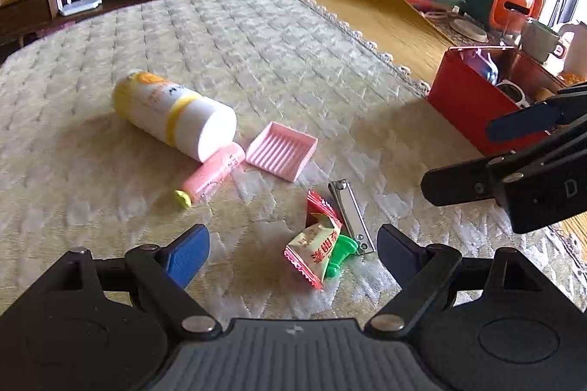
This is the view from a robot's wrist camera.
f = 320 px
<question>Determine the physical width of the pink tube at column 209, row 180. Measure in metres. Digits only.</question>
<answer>0.018</answer>
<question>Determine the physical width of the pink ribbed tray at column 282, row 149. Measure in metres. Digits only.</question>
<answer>0.046</answer>
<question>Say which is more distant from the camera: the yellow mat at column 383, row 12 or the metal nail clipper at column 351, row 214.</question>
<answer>yellow mat</answer>
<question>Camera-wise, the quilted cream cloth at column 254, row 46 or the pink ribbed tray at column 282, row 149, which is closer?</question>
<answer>pink ribbed tray</answer>
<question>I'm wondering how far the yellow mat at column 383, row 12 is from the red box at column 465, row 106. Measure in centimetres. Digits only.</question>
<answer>31.9</answer>
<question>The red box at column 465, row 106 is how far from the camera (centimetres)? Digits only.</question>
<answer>28.2</answer>
